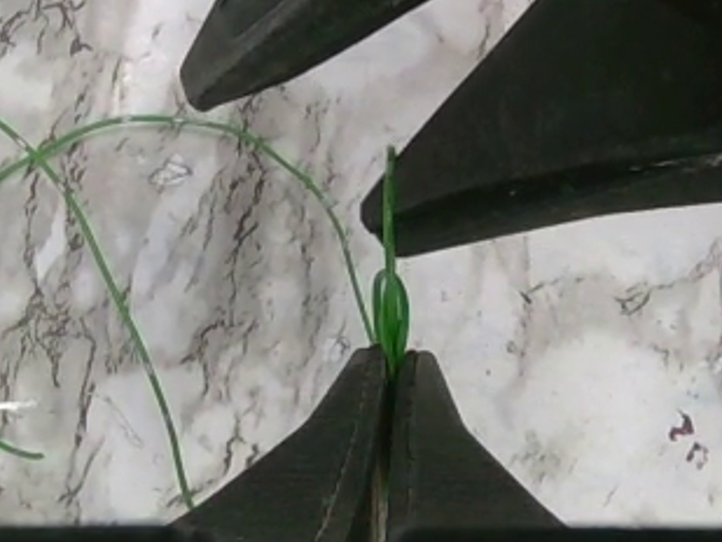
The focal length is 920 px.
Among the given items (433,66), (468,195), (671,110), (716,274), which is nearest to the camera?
(671,110)

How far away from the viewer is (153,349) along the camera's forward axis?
261mm

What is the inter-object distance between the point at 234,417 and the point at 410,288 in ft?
0.21

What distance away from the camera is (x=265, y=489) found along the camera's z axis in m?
0.09

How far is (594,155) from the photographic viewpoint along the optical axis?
11.7 cm

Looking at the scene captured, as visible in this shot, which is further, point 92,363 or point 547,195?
point 92,363

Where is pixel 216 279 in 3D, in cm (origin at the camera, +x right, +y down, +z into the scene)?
(-4.1, 0.2, 26.6)

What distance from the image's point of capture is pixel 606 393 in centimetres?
29.4

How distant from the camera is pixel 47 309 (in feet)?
0.84

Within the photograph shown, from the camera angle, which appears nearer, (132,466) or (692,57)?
(692,57)

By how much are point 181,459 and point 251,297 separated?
0.161 feet

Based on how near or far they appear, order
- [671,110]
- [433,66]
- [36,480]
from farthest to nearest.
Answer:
1. [433,66]
2. [36,480]
3. [671,110]

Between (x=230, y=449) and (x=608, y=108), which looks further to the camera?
(x=230, y=449)

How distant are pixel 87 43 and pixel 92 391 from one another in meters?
0.10

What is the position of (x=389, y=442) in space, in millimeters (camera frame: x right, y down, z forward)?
(3, 20, 110)

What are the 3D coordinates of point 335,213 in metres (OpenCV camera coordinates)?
(-0.007, -0.017, 0.275)

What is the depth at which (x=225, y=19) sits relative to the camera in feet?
0.40

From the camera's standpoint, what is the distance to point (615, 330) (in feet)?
0.97

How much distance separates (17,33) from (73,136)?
0.03 m

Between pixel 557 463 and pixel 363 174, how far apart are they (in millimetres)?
110

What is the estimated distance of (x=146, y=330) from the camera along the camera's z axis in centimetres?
26.1

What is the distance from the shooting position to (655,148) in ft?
0.36
